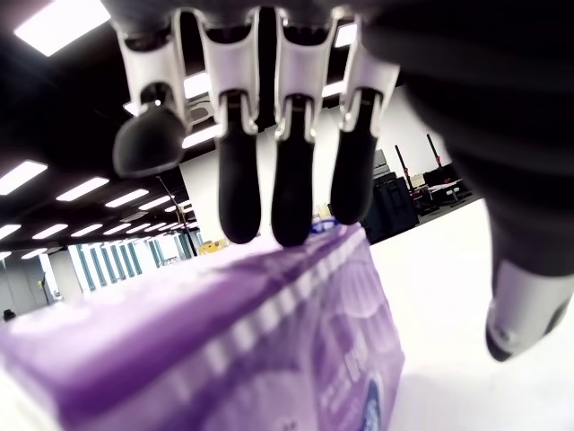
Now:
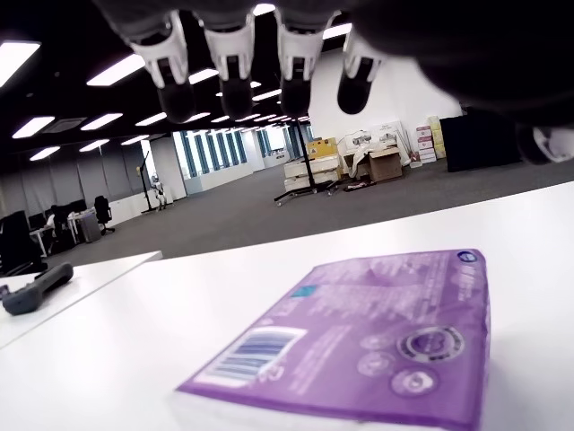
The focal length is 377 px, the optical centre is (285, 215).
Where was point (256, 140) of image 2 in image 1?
[149, 250]
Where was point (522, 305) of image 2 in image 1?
[445, 302]
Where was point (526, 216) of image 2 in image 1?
[427, 241]
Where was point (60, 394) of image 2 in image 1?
out of view
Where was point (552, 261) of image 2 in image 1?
[469, 259]
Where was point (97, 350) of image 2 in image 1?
out of view
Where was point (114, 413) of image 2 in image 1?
out of view
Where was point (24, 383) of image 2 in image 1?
out of view
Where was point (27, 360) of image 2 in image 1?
out of view
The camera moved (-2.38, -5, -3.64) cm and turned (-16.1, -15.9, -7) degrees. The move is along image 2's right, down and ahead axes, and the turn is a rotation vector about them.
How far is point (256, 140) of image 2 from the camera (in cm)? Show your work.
Same point in image 1: (149, 250)
Lens distortion: too large to triangulate
Estimated depth ≈ 561.1 cm
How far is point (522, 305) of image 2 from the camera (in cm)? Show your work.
Same point in image 1: (445, 302)
Lens distortion: too large to triangulate
Estimated depth ≈ 20.6 cm
